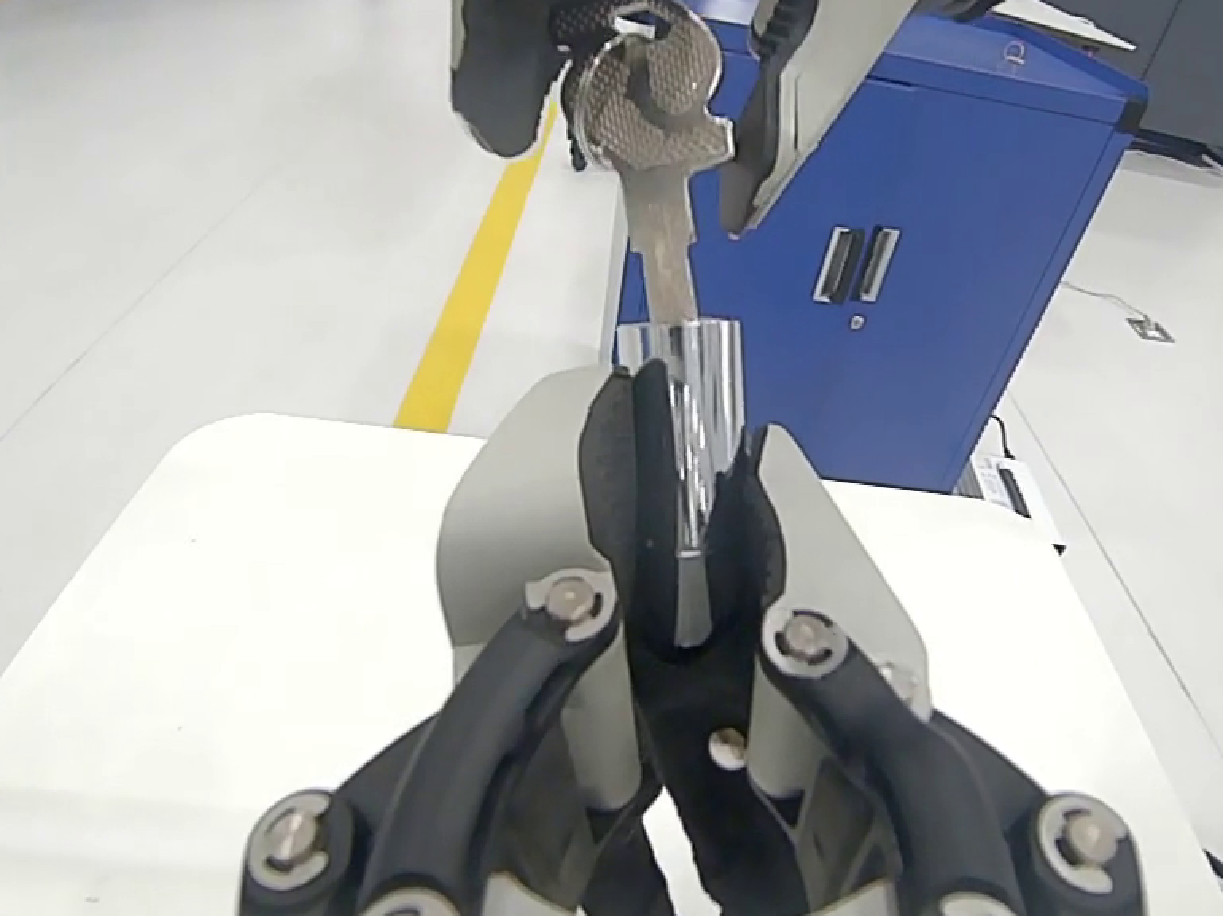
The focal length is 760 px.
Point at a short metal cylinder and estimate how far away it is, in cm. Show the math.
Location: (698, 353)
Opposite edges: (677, 323), (699, 643)
Size in pixels = √((699 − 677)² + (643 − 323)²) = 321 px
Actual size ≈ 4.7 cm
Distance from the camera = focal length × actual size ÷ size in pixels = 760 × 4.7 ÷ 321 = 11.1 cm
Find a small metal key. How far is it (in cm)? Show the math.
Location: (641, 91)
Opposite edges: (598, 161), (730, 144)
Size in pixels = √((730 − 598)² + (161 − 144)²) = 133 px
Actual size ≈ 2.0 cm
Distance from the camera = focal length × actual size ÷ size in pixels = 760 × 2.0 ÷ 133 = 11.4 cm
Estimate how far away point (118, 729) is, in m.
0.339
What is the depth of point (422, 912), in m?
0.061
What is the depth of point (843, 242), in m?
1.029
